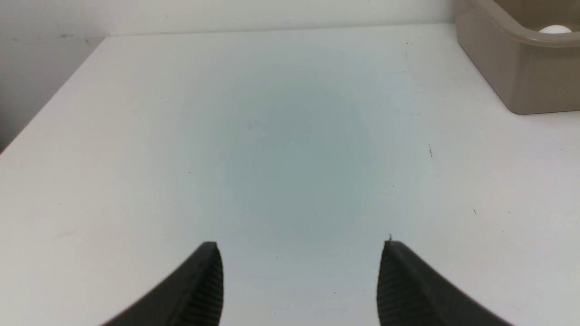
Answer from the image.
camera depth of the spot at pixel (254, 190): 324 millimeters.
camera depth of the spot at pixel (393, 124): 382 millimeters.
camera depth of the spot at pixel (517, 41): 325 millimeters.
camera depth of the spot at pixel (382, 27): 539 millimeters.
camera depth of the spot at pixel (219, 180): 334 millimeters.
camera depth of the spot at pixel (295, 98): 421 millimeters.
